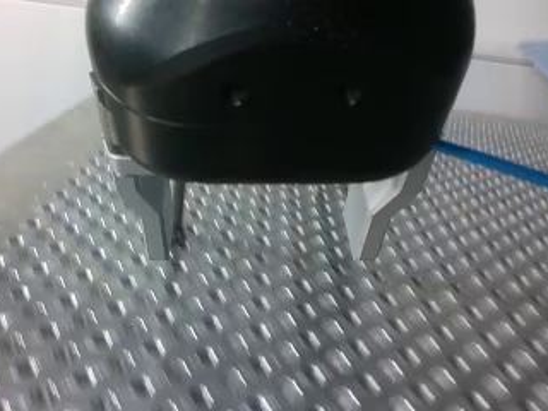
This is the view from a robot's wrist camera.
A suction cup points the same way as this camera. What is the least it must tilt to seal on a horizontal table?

67°.

